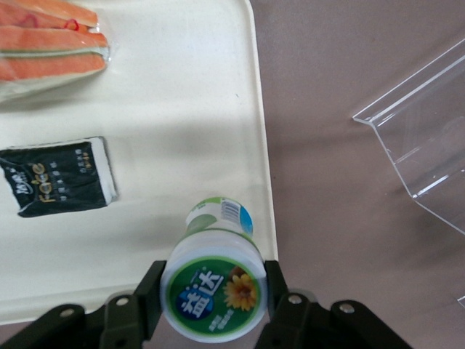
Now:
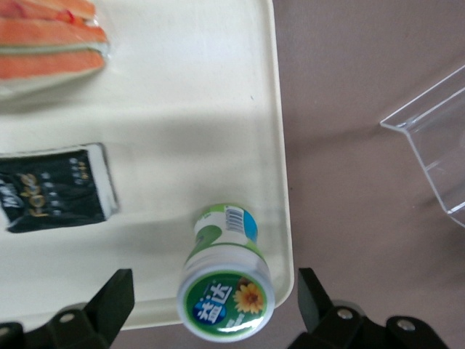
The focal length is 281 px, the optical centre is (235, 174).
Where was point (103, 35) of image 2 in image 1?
[104, 41]
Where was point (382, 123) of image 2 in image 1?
[354, 117]
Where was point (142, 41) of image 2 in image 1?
[138, 45]
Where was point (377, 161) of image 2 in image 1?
[351, 152]
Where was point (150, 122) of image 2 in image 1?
[147, 118]
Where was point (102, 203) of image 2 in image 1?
[104, 190]
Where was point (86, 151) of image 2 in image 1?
[89, 143]
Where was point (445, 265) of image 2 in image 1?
[416, 248]
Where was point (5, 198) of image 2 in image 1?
[17, 186]
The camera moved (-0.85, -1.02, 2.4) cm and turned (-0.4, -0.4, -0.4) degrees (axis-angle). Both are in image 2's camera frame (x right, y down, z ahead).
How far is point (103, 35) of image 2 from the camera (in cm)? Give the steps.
In image 1: (104, 41)
Lens distortion: small
Corrected for the turn = (104, 41) rotated by (0.4, 0.4, 0.4) degrees = (107, 38)
Disparity in x = 107 - 103 = 4 px, too small to triangulate
Depth by eye ≈ 18.1 cm
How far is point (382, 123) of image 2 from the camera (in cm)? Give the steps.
In image 1: (354, 117)
Lens distortion: small
Corrected for the turn = (354, 117) rotated by (0.4, 0.4, 0.4) degrees = (357, 116)
Disparity in x = 357 - 382 = -25 px
Pixels from centre = 357 - 235 = 122 px
Depth = (focal length × move right - pixels from centre × move ahead) / disparity = (281 × (-0.85) - 122 × 2.4) / (-25) = (-238.85 - 292.8) / (-25) = -531.65 / (-25) = 21.3 cm
